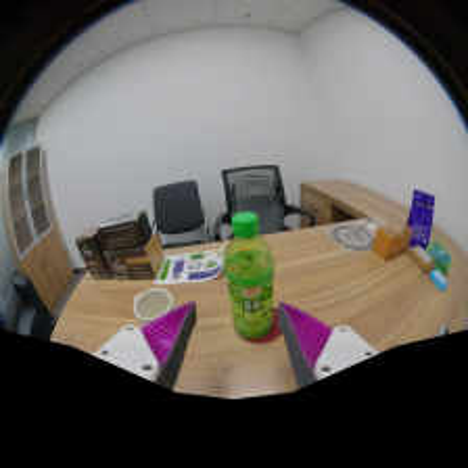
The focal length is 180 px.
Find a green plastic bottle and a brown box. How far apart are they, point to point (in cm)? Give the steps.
Green plastic bottle: pixel (249, 264), depth ≈ 19.6 cm
Brown box: pixel (145, 262), depth ≈ 41.0 cm
Gap across the image ≈ 24.2 cm
Depth gap = 41.0 - 19.6 = 21.4 cm
Total distance = √(gap across the image² + depth gap²) = √(24.2² + 21.4²) = 32.3 cm
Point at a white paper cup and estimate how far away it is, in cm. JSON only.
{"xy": [155, 303], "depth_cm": 28.5}
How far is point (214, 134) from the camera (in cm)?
136.3
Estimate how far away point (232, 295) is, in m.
0.223
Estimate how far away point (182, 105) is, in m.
1.209
